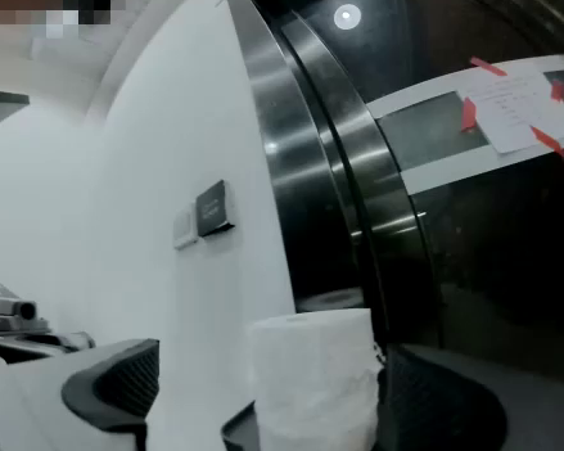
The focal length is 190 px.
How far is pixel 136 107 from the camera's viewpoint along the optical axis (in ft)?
2.666

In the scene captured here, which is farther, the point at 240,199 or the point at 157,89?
the point at 157,89

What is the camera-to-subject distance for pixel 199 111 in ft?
1.507

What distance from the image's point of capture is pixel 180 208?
1.386ft

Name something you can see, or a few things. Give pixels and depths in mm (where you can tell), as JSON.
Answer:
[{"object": "white paper sheet", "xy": [517, 109]}, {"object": "pale strip", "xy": [413, 93], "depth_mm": 370}]

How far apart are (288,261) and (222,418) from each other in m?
0.354

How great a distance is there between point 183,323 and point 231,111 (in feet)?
1.550

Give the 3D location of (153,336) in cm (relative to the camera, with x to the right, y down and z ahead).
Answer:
(-35.1, 29.7, 41.3)

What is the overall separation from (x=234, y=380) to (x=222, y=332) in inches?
3.59

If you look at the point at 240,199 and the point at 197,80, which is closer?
the point at 240,199

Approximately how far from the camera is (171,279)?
0.400m

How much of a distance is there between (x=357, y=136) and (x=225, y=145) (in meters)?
0.289

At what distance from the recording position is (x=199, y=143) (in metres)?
0.428

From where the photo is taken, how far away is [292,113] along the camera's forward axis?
24.1cm

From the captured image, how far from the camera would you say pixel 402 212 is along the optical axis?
347 mm

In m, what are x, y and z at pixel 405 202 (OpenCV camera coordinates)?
(0.238, -0.049, 0.348)

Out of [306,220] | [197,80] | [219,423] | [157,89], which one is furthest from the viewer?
[157,89]

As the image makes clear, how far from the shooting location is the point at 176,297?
382 millimetres
